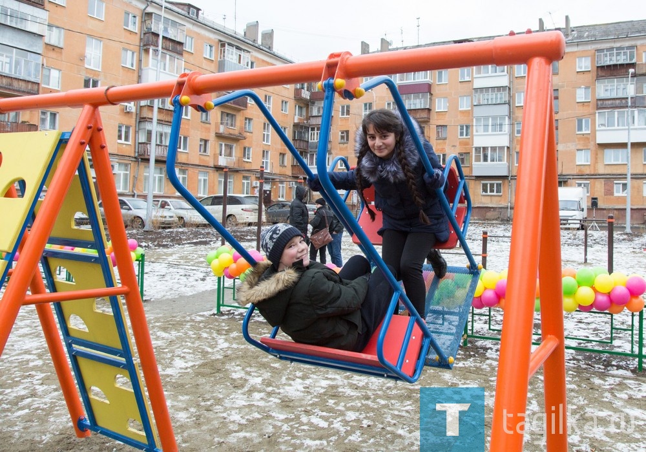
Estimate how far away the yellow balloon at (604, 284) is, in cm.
432.0
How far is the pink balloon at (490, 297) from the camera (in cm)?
474.6
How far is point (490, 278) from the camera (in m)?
4.812
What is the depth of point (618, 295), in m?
4.238
